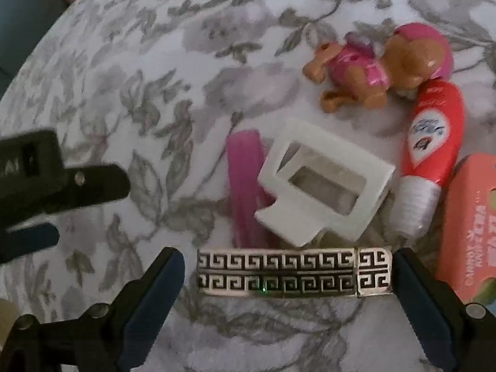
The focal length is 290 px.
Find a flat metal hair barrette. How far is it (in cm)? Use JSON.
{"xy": [294, 272], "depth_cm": 10.3}
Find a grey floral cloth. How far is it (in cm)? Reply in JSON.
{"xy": [166, 63], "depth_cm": 21.6}
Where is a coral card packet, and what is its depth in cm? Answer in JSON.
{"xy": [480, 229], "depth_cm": 9.5}
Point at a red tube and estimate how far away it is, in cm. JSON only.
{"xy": [432, 143], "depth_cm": 11.5}
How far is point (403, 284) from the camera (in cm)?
9.3
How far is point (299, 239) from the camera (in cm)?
11.2
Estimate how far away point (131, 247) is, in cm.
15.8
